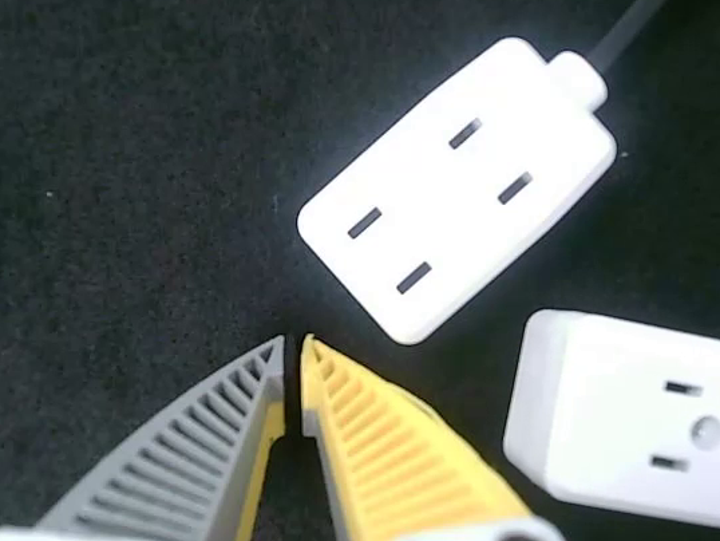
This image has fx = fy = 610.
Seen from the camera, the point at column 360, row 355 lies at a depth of 4.7 inches.
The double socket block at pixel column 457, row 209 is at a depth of 3.9 inches.
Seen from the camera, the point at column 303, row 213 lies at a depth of 3.9 inches.
